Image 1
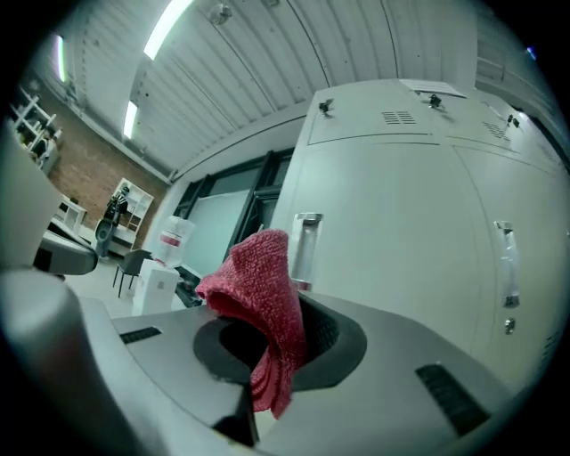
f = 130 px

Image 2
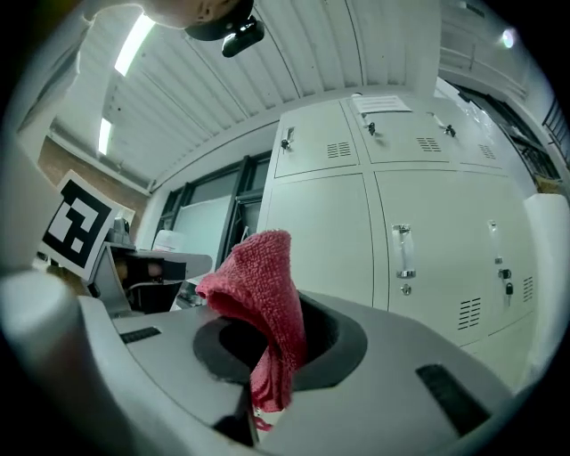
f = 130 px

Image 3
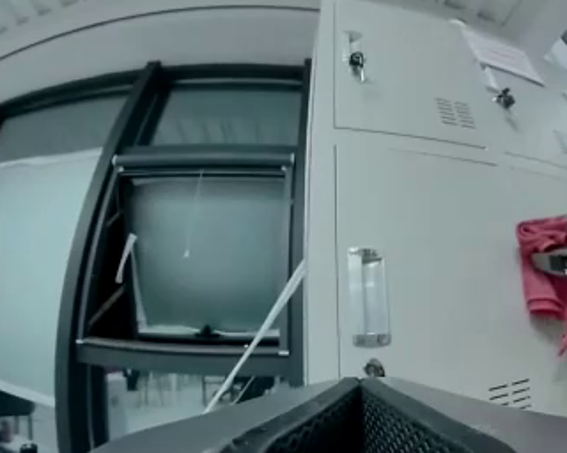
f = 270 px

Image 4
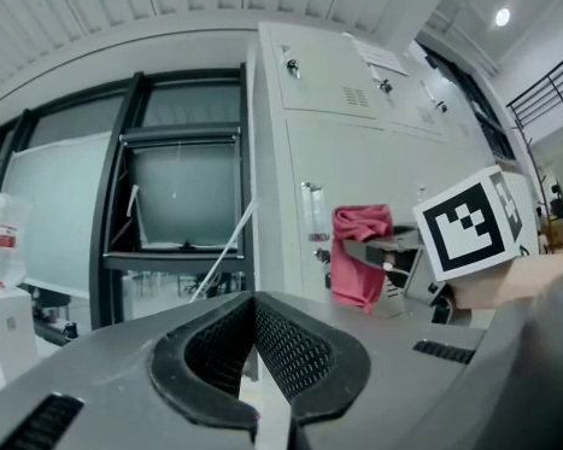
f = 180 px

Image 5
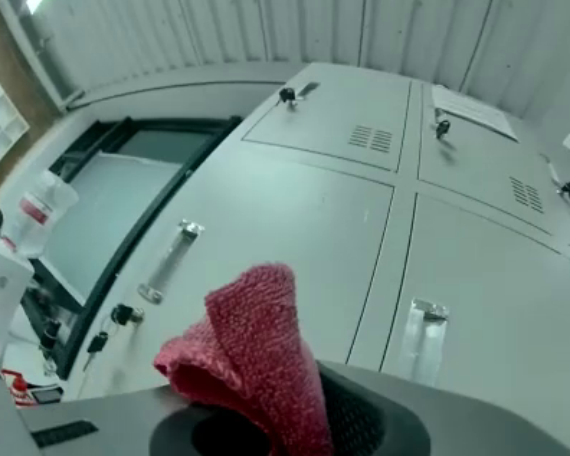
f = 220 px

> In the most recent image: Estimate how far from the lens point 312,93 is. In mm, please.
Around 455mm.
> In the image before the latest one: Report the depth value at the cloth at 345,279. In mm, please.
I'd say 238mm.
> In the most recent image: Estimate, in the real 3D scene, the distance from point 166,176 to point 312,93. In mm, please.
Looks like 1537mm.
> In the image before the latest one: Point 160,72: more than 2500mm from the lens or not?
no
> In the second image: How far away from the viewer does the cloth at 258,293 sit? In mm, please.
Around 65mm.
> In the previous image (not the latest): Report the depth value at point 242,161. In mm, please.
That's 1028mm.
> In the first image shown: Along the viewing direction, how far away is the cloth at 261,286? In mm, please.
Its depth is about 54mm.
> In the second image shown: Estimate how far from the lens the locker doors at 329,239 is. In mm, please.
I'd estimate 288mm.
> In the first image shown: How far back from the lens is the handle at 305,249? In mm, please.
Roughly 176mm.
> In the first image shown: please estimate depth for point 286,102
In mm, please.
I'd say 1264mm.
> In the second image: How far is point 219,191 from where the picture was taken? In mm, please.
It's 2044mm away.
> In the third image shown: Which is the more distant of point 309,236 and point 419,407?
Looks like point 309,236.
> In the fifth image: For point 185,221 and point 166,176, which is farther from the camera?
Point 166,176 lies farther out.
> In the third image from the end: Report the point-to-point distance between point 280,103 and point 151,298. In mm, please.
1271mm or so.
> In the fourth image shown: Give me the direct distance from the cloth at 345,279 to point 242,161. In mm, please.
Straight line: 963mm.
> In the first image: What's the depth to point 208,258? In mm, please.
Estimated at 1542mm.
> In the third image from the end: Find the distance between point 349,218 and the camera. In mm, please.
Close to 302mm.
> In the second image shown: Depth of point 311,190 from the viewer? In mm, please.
I'd say 349mm.
